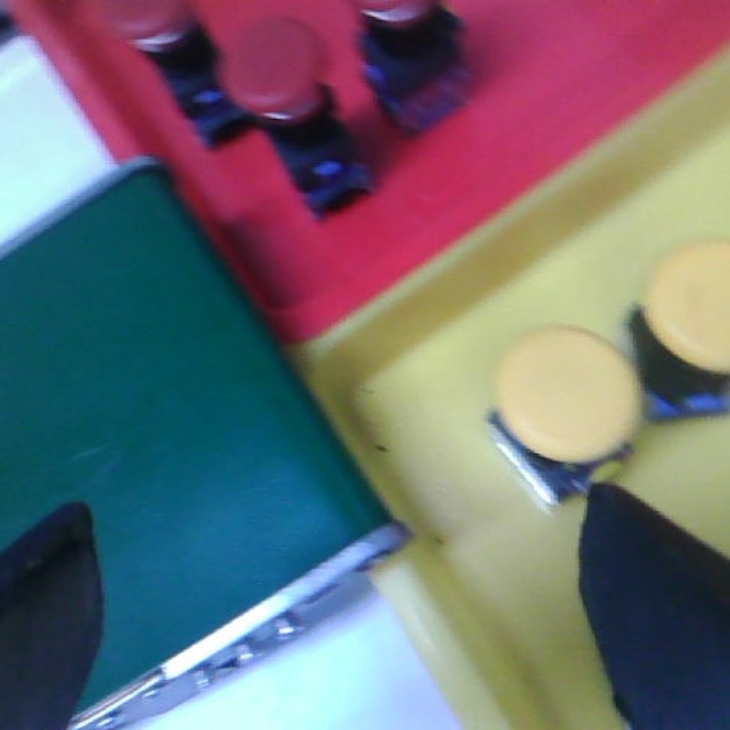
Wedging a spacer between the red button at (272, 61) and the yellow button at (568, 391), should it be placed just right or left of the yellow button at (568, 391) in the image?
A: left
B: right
A
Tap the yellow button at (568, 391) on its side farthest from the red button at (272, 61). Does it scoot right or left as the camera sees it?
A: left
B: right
A
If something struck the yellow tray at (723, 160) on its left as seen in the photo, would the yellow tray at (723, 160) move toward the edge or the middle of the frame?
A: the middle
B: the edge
B
